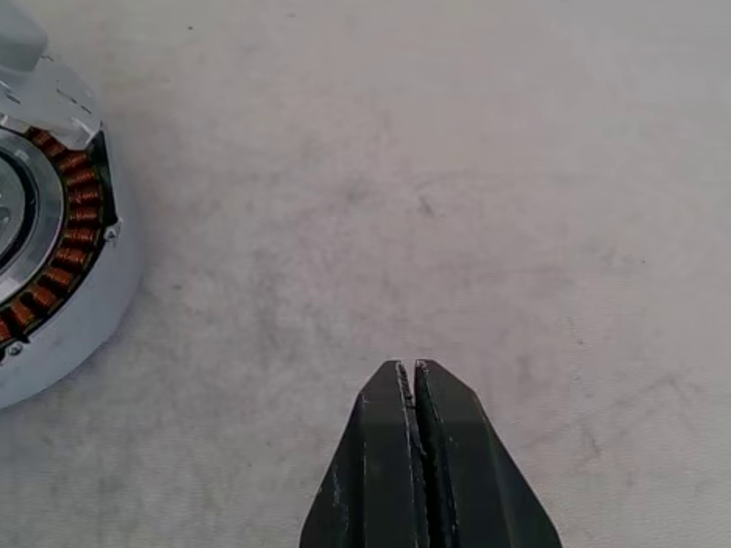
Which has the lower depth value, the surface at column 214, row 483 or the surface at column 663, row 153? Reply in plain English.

Should be the surface at column 214, row 483.

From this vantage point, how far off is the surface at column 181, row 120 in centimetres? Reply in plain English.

It's roughly 19.0 centimeters from the lens.

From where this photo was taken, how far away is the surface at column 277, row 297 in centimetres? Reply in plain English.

The depth is 16.8 centimeters.

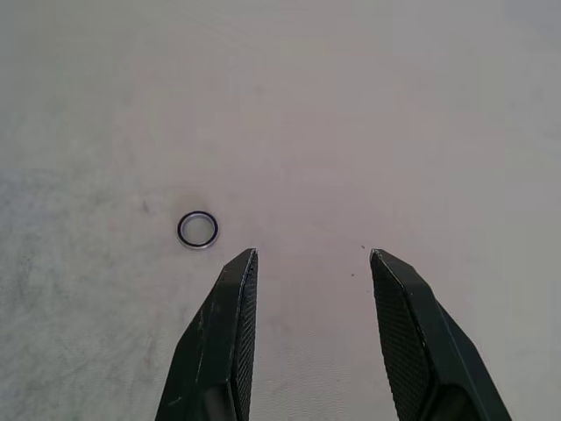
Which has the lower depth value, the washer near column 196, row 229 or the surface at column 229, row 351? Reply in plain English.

Should be the surface at column 229, row 351.

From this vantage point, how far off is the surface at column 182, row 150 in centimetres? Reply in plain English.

It's roughly 18.5 centimeters from the lens.

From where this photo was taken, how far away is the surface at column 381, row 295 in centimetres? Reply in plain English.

The depth is 9.1 centimeters.

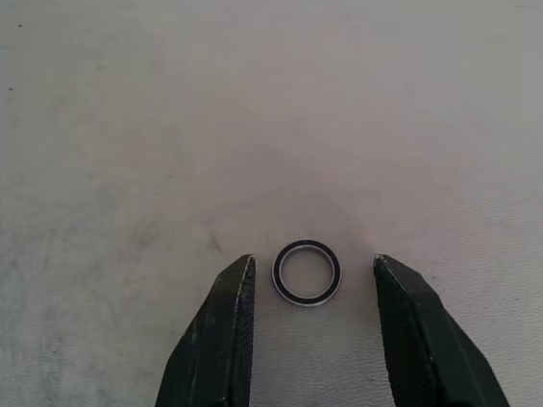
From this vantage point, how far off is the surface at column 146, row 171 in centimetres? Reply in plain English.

It's roughly 12.5 centimeters from the lens.

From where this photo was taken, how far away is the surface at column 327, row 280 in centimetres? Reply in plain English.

The depth is 10.7 centimeters.

